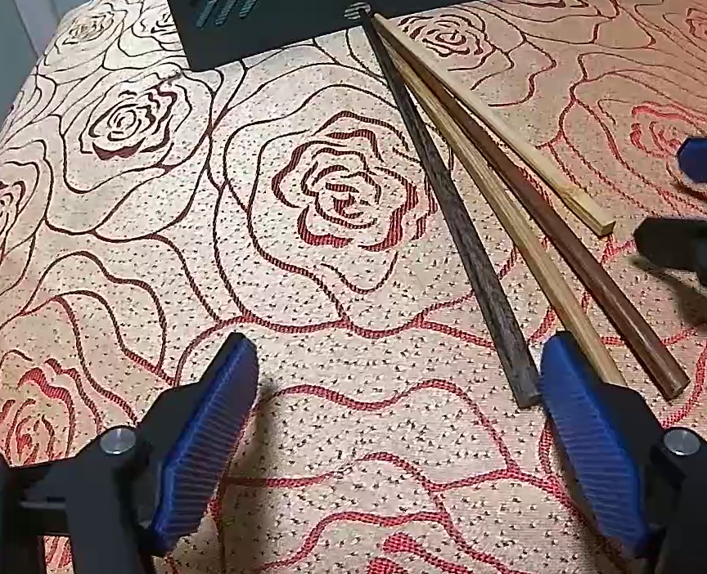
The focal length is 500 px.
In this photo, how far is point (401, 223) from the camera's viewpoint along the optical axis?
0.547 ft

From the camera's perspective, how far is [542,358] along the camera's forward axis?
4.66 inches

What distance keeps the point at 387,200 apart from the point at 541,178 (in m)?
0.056

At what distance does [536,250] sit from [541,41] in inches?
6.00

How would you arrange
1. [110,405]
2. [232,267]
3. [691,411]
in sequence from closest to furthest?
1. [691,411]
2. [110,405]
3. [232,267]

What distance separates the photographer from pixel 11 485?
0.067m

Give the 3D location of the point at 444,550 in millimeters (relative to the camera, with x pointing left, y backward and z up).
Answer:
(-20, -104, -62)

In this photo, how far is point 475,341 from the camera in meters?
0.137

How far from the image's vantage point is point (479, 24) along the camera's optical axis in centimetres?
25.0

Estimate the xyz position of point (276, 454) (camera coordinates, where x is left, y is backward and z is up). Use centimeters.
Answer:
(2.0, -12.6, -4.4)

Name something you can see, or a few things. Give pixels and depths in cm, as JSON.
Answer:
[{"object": "dark chopstick", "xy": [446, 205], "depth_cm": 16.6}, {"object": "reddish-brown chopstick", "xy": [569, 238], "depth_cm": 14.6}, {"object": "shorter pale chopstick", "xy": [528, 156], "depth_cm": 17.3}, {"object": "light bamboo chopstick", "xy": [503, 205], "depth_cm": 16.1}]

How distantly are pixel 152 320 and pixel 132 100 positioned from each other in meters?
0.162

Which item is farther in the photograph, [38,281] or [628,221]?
[38,281]

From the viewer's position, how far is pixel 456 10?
10.52 inches

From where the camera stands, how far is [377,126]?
203mm

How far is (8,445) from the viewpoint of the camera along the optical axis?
5.29 inches

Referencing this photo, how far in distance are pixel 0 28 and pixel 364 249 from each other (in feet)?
3.504

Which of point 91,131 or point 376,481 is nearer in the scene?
point 376,481
